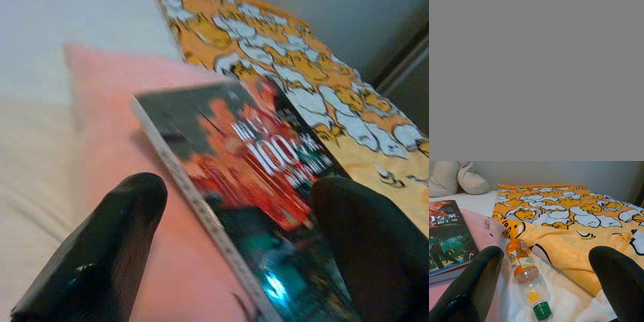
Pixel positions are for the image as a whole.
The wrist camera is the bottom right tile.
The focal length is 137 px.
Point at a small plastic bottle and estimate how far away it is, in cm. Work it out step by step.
Pixel: (526, 277)
Edge pixels: (518, 283), (540, 274)
Span in pixels = √((540 − 518)² + (283 − 274)²) = 24 px
Actual span ≈ 5.2 cm
Depth = focal length × actual span / span in pixels = 137 × 5.2 / 24 = 29.7 cm
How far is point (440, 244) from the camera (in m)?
0.20
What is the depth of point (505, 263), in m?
0.36
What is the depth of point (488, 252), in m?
0.09
